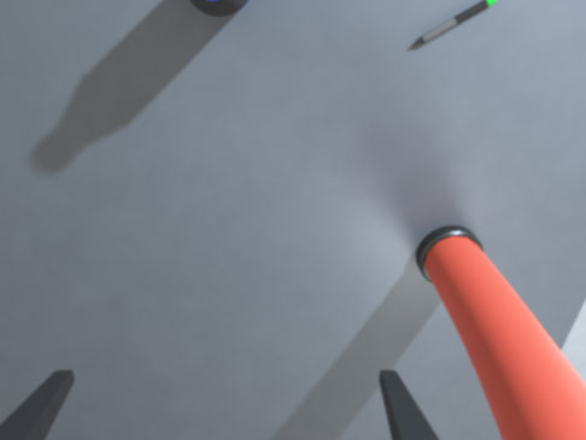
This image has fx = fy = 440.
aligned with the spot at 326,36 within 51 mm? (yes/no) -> No
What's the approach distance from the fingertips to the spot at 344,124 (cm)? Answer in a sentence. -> The approach depth from the fingertips to the spot at 344,124 is about 43.0 cm.
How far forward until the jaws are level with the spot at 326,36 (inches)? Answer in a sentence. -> The gripper's remaining advance to be level with the spot at 326,36 is 16.8 in.
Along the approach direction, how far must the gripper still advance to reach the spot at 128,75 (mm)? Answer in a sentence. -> The along-axis distance from the fingertips to the spot at 128,75 works out to 418 mm.
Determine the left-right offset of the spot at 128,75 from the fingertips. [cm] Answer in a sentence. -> Seen from the wrist camera, the spot at 128,75 is offset from the fingertips by 15.9 cm left.
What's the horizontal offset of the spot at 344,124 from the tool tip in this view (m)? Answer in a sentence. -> The lateral offset of the spot at 344,124 from the gripper fingertips is 0.086 m right.
